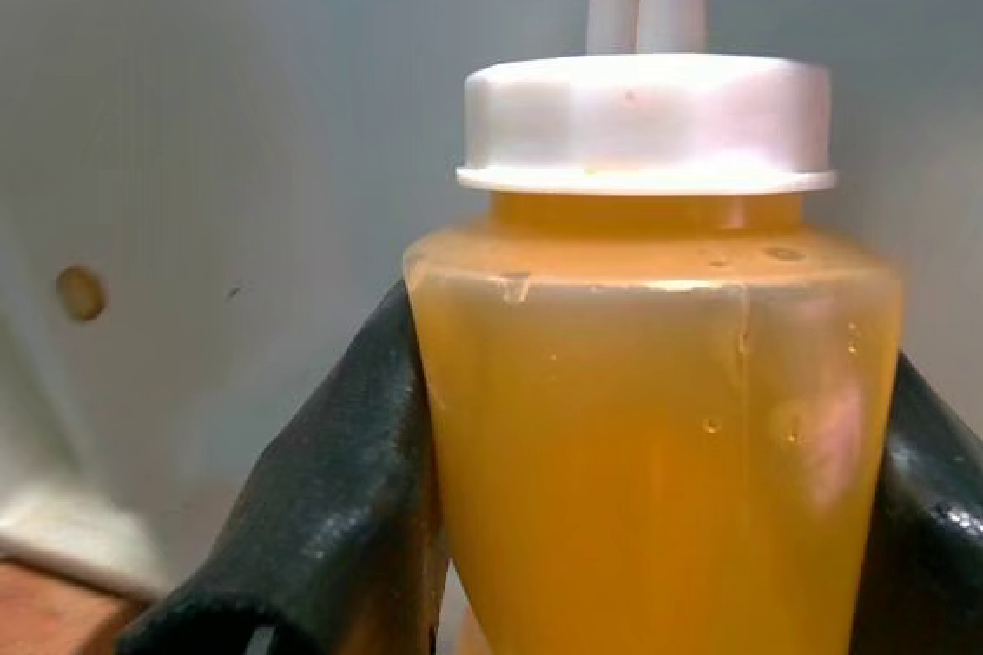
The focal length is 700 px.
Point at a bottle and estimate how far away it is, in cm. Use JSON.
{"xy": [652, 407], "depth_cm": 5.7}
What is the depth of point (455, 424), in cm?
6.4
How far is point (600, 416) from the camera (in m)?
0.058
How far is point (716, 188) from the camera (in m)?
0.061
